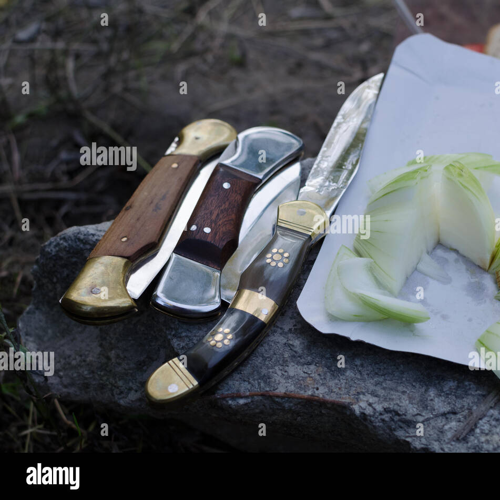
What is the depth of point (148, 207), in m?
0.647
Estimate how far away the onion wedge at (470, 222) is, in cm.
65.1
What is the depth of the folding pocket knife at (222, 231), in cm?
65.0
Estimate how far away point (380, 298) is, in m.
0.627
